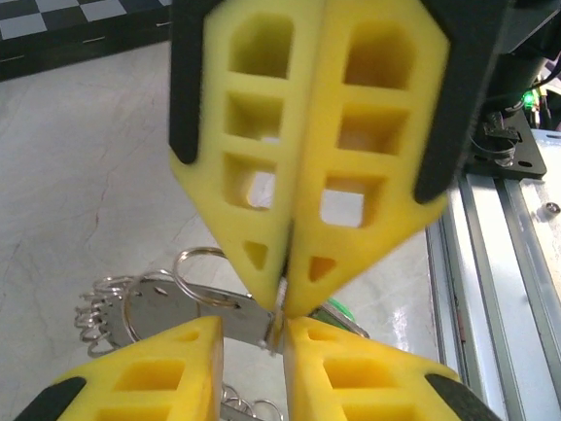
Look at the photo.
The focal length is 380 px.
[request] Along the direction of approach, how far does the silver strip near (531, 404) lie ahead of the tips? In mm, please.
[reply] 65 mm
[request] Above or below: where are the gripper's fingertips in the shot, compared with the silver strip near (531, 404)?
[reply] above
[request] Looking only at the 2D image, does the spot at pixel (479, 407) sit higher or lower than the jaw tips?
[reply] lower
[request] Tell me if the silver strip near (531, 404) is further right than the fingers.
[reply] yes
